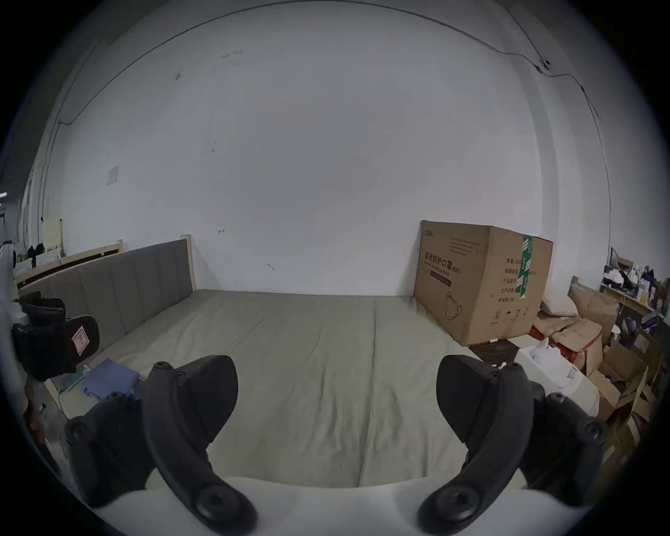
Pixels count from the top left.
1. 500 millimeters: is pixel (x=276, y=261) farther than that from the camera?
Yep
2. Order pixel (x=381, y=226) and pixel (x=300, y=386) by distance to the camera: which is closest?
pixel (x=300, y=386)
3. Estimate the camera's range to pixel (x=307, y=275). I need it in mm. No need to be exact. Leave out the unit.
1182
